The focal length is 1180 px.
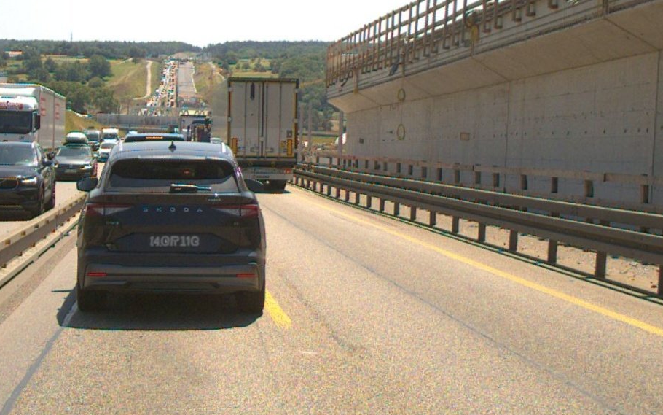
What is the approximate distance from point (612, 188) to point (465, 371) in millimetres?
18310

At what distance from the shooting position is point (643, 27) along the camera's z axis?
23034 millimetres

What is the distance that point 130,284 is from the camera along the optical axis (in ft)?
33.4

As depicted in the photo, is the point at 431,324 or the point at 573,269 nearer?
the point at 431,324

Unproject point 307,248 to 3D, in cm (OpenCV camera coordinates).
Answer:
(-39, 63, 1924)

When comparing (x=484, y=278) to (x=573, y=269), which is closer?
(x=484, y=278)

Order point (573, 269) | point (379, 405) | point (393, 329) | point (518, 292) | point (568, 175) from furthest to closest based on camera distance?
point (568, 175) → point (573, 269) → point (518, 292) → point (393, 329) → point (379, 405)

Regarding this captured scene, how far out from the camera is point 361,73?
172ft

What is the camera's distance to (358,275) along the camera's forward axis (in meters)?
15.3

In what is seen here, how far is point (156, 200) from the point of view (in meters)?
10.3

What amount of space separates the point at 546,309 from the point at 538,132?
63.1ft

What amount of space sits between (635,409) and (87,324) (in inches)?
194

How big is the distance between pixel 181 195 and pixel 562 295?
5.29 meters

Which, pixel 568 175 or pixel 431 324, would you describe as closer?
pixel 431 324

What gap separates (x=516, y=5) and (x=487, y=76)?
6.03m

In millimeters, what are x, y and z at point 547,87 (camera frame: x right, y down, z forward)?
(5446, -2923, 30600)

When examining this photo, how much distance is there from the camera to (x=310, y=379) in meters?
8.26

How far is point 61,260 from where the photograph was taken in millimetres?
16535

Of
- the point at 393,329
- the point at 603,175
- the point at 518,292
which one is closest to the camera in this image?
the point at 393,329

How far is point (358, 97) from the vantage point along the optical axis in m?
54.5

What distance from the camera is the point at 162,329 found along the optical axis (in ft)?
33.3

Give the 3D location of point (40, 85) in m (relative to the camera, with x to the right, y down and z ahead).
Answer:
(-13.96, -5.56, 55.37)

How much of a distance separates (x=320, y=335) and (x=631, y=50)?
16659mm
